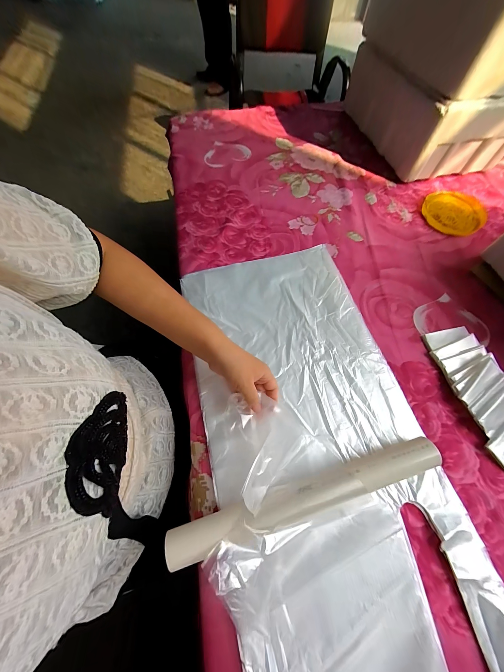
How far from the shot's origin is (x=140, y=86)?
1662 mm

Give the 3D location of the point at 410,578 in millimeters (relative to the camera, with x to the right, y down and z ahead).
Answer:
(190, 290, 287)

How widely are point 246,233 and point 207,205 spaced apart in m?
0.134

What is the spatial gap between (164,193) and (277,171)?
113.7 centimetres

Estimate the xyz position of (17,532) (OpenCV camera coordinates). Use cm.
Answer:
(-15.2, 12.7, 15.6)

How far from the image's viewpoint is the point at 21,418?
0.171 meters

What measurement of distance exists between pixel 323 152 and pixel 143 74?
197.0 centimetres

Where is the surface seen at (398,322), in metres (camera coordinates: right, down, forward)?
(0.273, -0.026, 0.447)

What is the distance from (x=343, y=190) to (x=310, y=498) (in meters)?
0.646

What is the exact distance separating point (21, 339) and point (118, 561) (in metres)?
0.316

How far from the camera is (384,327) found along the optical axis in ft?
1.455

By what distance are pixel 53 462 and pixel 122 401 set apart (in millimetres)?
72

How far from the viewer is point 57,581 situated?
0.168 m

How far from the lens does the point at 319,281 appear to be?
47.9 cm

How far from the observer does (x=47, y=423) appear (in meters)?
0.185

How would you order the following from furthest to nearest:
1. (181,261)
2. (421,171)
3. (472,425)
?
(421,171), (181,261), (472,425)

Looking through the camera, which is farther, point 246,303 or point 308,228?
point 308,228

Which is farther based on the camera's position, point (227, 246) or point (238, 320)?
point (227, 246)

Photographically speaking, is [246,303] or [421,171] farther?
[421,171]

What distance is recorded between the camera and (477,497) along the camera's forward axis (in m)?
0.329

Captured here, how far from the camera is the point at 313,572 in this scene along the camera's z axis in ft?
0.956

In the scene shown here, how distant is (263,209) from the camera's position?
22.40 inches

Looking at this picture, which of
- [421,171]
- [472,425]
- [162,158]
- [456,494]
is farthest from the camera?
[162,158]
